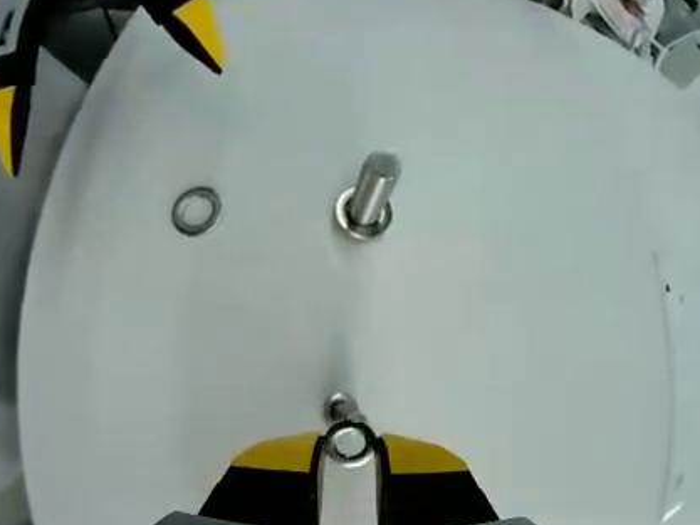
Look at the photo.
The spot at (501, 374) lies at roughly 21.1 centimetres from the camera.
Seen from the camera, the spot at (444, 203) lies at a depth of 24.4 centimetres.
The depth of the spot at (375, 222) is 21.6 centimetres.
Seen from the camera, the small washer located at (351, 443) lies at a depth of 12.4 centimetres.
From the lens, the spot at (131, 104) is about 23.7 centimetres away.
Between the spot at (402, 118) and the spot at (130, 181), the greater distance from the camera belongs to the spot at (402, 118).
